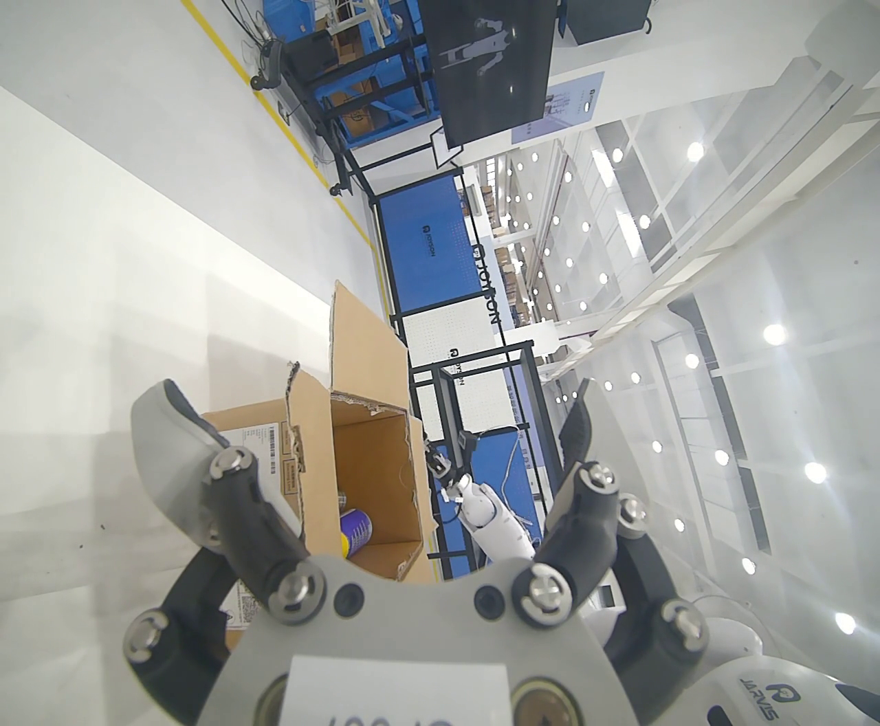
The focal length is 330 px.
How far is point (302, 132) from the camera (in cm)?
237.4
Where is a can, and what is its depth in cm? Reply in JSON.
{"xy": [356, 530], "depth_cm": 51.6}
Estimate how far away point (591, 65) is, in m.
2.768
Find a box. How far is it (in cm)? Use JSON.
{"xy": [356, 466], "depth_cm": 60.6}
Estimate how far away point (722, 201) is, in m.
3.823
